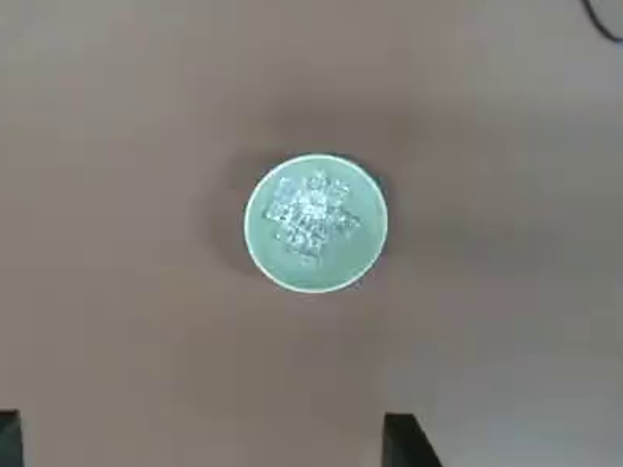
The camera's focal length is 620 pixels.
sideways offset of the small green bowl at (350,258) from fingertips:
10 centimetres right
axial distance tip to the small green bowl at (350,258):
38 centimetres
